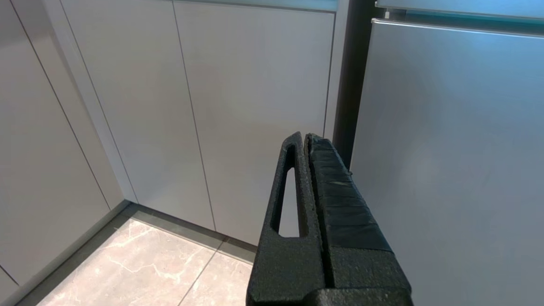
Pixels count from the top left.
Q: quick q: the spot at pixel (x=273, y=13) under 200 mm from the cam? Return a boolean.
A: false
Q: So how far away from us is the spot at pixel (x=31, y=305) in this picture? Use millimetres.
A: 893 mm
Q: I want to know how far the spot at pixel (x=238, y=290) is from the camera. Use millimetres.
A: 925 mm
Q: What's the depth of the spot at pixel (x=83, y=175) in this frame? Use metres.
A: 0.925 m
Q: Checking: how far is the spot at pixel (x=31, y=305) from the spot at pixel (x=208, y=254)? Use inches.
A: 20.2 in
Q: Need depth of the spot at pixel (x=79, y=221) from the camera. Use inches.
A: 37.4 in
